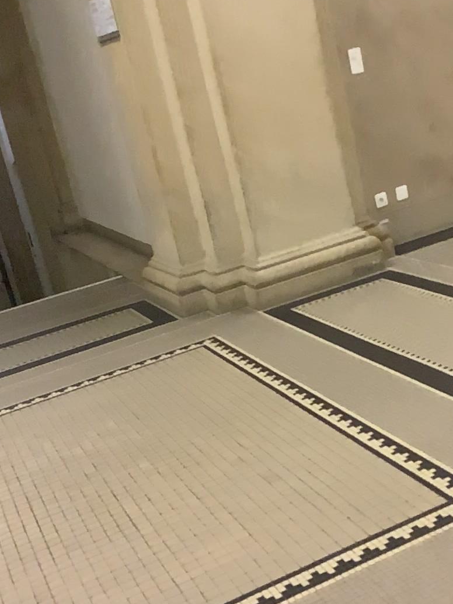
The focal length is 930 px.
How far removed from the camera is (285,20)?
15.9 feet

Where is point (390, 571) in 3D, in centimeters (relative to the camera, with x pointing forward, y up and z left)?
(241, -71, -43)

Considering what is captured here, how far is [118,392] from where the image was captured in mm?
4311

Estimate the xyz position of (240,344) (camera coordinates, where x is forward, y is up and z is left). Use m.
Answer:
(4.54, -0.21, -0.07)

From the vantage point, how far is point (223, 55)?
492cm

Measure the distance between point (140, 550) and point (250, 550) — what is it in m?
0.36

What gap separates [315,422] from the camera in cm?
346

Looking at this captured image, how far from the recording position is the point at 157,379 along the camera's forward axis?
435cm

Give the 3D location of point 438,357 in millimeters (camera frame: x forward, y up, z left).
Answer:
(3766, -227, -869)

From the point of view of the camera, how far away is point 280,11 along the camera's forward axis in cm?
484

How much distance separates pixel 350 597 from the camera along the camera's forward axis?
235 centimetres

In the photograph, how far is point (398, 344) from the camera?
4.01 metres

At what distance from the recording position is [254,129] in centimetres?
498
